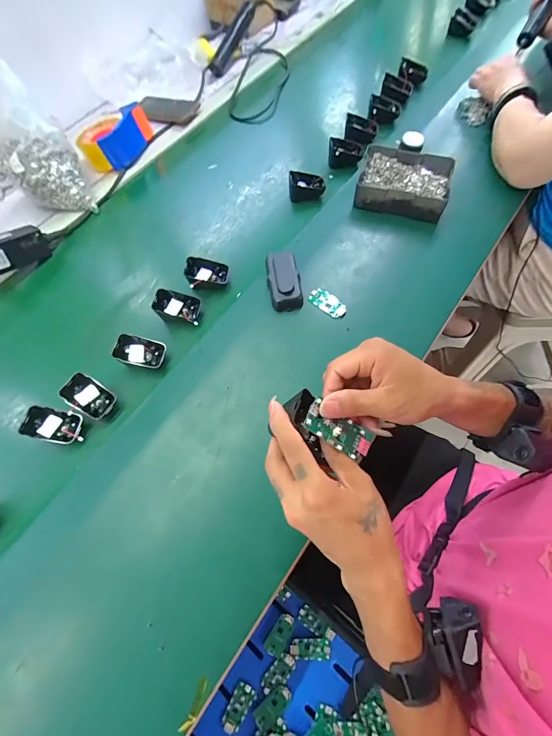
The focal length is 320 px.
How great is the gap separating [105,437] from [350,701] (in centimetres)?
55.0

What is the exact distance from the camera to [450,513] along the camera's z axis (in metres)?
0.436

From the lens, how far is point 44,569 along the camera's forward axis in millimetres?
392

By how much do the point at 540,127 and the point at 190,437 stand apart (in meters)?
0.785

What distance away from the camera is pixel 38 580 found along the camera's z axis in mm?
385

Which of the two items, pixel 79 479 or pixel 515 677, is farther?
pixel 79 479

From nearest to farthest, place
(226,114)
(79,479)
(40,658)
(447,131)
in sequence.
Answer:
(40,658) → (79,479) → (447,131) → (226,114)

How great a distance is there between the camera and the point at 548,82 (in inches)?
29.79

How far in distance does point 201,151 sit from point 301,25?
0.516 m

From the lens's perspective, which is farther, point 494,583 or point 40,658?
point 40,658

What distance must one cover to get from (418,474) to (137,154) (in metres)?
0.901

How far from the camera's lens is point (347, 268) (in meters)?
0.563

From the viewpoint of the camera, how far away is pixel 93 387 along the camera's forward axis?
1.567ft

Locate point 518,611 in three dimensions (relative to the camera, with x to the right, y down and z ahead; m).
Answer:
(0.182, 0.184, 0.223)

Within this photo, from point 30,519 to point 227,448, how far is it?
275mm

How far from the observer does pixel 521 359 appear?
4.488 feet

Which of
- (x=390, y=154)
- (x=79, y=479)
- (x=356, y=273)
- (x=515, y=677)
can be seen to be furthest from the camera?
(x=390, y=154)

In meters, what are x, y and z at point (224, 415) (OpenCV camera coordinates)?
(-0.072, 0.071, 0.455)

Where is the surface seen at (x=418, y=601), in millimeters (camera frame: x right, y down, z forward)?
(195, 321, 413)

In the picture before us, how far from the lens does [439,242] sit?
0.611 meters

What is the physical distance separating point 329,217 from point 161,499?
1.810 ft

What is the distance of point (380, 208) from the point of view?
1.997 ft

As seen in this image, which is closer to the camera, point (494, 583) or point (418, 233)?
point (494, 583)
